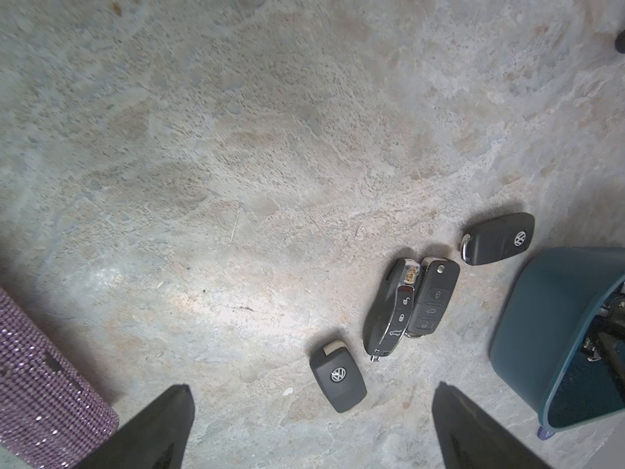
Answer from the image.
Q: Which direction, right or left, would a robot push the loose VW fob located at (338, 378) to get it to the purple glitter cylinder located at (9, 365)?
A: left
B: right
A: A
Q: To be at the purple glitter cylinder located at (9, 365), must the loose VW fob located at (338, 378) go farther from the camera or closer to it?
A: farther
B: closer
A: B
